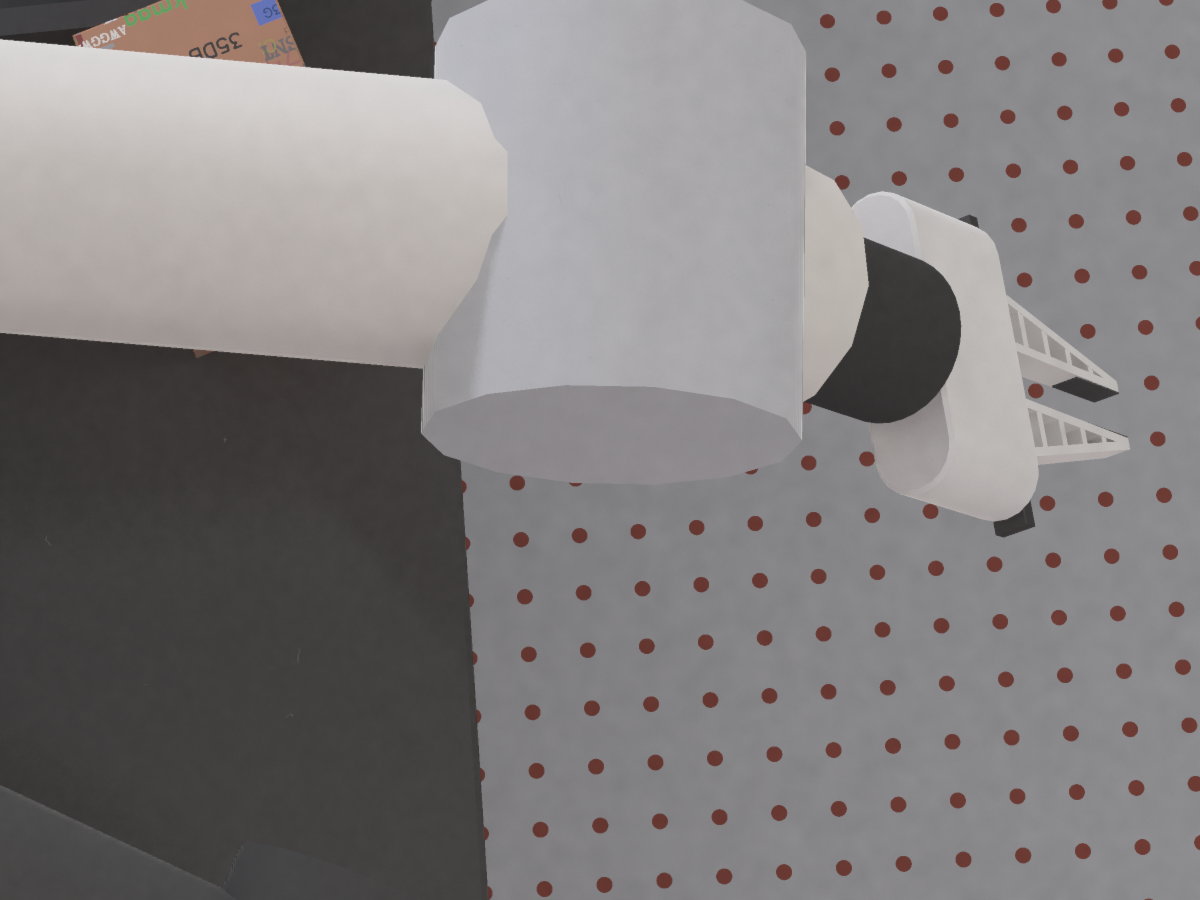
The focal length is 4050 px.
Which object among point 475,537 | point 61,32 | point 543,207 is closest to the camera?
point 543,207

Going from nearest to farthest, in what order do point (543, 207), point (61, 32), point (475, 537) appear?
point (543, 207)
point (61, 32)
point (475, 537)

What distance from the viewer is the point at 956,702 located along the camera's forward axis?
2.458 m

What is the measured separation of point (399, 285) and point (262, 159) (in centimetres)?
5.2

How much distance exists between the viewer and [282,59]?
1.417 m

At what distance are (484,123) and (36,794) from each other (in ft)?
1.612

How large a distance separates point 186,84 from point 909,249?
0.269 meters

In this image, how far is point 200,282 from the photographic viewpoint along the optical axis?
1.137m

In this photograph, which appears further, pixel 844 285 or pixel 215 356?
pixel 215 356

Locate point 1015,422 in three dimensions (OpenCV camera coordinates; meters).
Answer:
(0.135, -0.009, 1.313)

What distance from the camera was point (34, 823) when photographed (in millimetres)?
932

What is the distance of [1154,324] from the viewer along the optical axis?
2.520 metres

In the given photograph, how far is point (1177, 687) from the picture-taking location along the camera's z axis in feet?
8.071

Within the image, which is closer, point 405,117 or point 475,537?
point 405,117

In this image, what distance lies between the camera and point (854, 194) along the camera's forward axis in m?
2.542

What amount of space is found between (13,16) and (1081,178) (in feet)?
3.833

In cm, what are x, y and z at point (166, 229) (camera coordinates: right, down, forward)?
(-12.1, -6.2, 113.0)

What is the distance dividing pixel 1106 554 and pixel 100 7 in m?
1.124

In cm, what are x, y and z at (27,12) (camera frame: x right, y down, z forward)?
(-21.2, -16.2, 149.9)

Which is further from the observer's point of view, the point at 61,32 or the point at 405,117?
the point at 61,32

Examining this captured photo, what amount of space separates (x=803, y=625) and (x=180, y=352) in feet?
3.079

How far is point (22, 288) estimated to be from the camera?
113.7 cm

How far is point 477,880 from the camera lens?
1535mm
